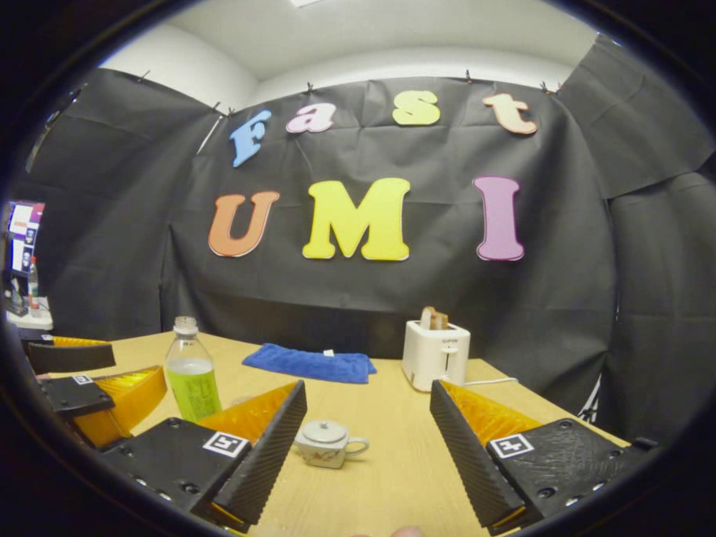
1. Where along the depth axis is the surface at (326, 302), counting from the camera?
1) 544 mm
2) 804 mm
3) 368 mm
2)
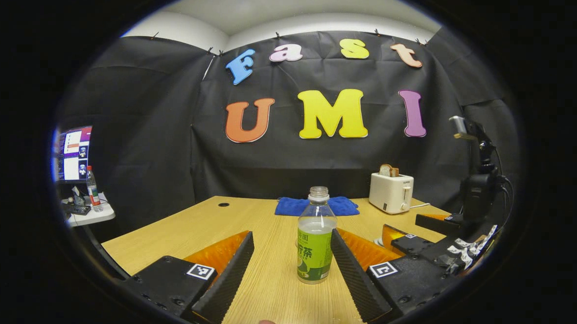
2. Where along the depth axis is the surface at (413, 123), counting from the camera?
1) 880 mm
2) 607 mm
2)
